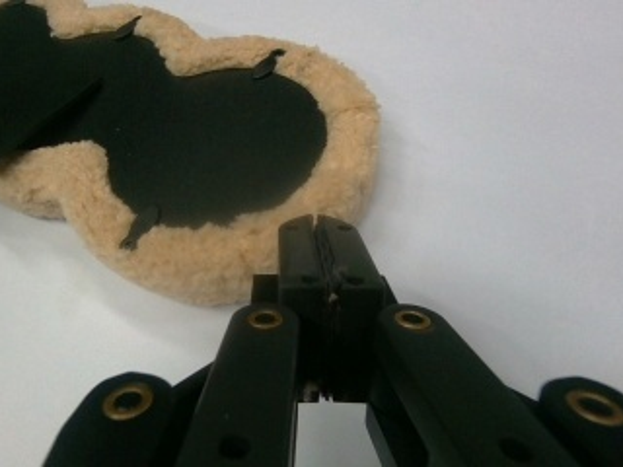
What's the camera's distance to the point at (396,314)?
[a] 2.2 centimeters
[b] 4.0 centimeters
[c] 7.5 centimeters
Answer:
[c] 7.5 centimeters
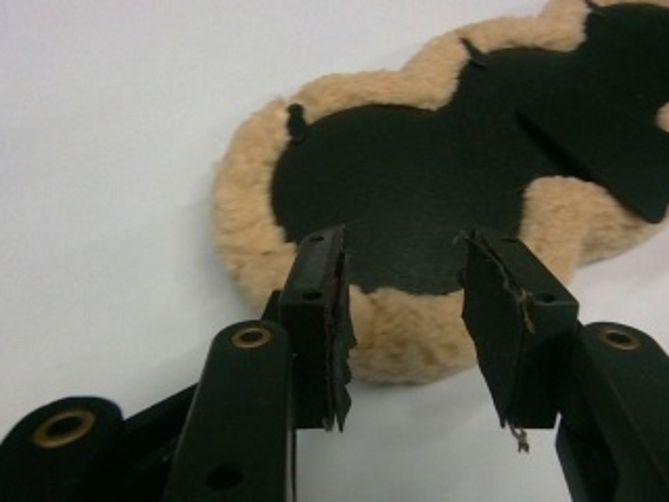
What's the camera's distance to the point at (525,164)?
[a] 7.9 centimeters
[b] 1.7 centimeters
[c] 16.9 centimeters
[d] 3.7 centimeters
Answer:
[c] 16.9 centimeters
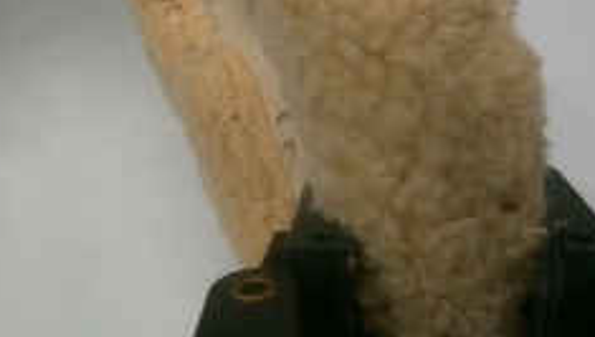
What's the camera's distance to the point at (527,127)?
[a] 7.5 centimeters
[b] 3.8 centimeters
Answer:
[a] 7.5 centimeters
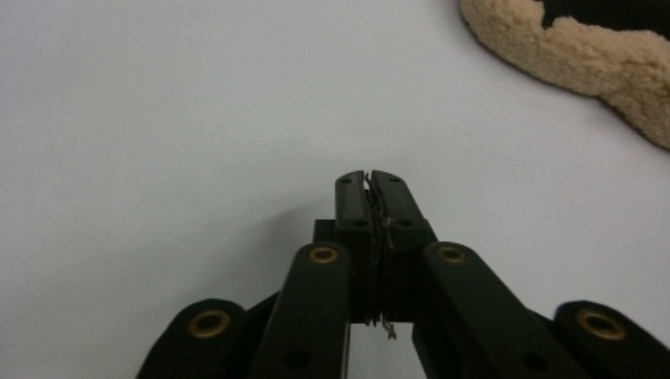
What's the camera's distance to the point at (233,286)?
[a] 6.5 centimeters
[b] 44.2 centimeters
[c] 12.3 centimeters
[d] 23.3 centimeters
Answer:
[c] 12.3 centimeters
